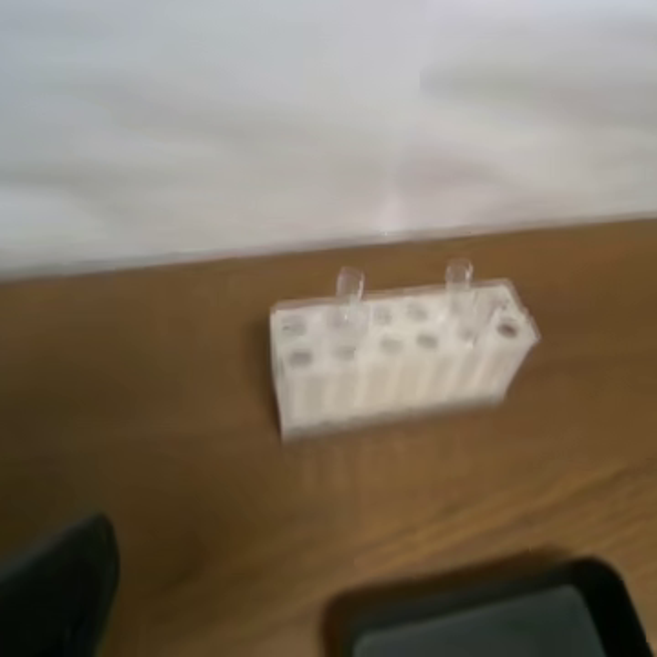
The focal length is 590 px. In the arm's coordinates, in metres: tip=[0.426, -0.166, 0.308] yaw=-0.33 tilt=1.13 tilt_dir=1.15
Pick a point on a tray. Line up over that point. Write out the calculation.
Tray: pixel (488, 612)
Where the gripper would land: below the image
Error right in the image ≈ 0.104 m
Error up in the image ≈ 0.063 m
Image right, in the arm's axes = (cos(yaw), sin(yaw)) = (cos(-0.33), sin(-0.33)) = (0.946, -0.324)
Image up, in the arm's axes = (-sin(yaw), cos(yaw)) = (0.324, 0.946)
Move = error right · image right + error up · image up = 0.104 · (0.946, -0.324) + 0.063 · (0.324, 0.946) = (0.119, 0.026) m
Goal = tip + move = (0.426, -0.166) + (0.119, 0.026) = (0.545, -0.140) m
Length of the move = √(0.119² + 0.026²) = 0.122 m
Lined up before the move (within 0.02 m)? 0.122 ≥ 0.02, so no
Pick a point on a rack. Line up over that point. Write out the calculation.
Rack: pixel (404, 356)
Where the gripper would land: below the image
Error right in the image ≈ 0.027 m
Error up in the image ≈ 0.201 m
Image right, in the arm's axes = (cos(yaw), sin(yaw)) = (cos(-0.33), sin(-0.33)) = (0.946, -0.324)
Image up, in the arm's axes = (-sin(yaw), cos(yaw)) = (0.324, 0.946)
Move = error right · image right + error up · image up = 0.027 · (0.946, -0.324) + 0.201 · (0.324, 0.946) = (0.091, 0.181) m
Goal = tip + move = (0.426, -0.166) + (0.091, 0.181) = (0.517, 0.015) m
Length of the move = √(0.091² + 0.181²) = 0.203 m
Lined up before the move (within 0.02 m)? 0.203 ≥ 0.02, so no
